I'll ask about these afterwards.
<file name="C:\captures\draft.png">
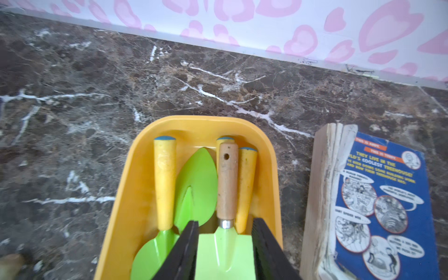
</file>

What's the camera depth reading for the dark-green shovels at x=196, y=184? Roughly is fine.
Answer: About 197 mm.
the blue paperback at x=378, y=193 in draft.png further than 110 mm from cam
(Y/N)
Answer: Y.
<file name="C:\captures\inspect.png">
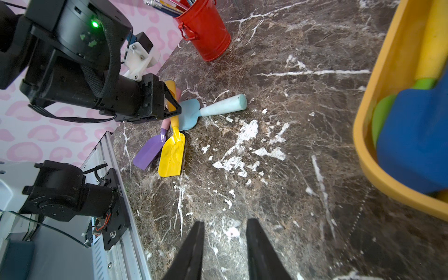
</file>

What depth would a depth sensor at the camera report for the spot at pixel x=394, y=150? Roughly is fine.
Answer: About 141 mm.
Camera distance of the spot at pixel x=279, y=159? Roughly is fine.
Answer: About 221 mm.
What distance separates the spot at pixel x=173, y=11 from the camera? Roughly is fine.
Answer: About 341 mm.
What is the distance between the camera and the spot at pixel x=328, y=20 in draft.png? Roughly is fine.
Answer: About 265 mm.
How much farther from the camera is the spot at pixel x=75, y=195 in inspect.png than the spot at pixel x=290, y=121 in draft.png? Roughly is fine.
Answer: 42 mm.
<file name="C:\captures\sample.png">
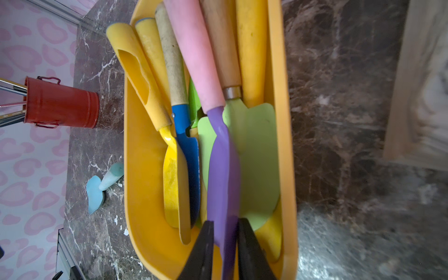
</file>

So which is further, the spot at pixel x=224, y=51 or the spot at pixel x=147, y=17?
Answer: The spot at pixel x=147, y=17.
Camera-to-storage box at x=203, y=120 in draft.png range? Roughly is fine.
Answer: About 188 mm.
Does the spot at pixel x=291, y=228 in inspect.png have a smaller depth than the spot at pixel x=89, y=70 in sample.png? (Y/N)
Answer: Y.
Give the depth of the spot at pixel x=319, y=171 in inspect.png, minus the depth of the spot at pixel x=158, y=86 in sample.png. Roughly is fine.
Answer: 29 mm.
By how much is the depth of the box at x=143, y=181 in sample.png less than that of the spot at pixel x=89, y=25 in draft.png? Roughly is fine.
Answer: 183 mm.
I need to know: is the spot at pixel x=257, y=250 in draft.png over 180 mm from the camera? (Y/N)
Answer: N.
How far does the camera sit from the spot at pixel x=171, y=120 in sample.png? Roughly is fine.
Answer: About 162 mm.
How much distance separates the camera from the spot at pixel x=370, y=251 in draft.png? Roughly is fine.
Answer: About 170 mm.
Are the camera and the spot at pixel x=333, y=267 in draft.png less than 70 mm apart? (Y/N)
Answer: N.
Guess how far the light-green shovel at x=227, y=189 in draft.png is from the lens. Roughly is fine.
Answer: About 173 mm.
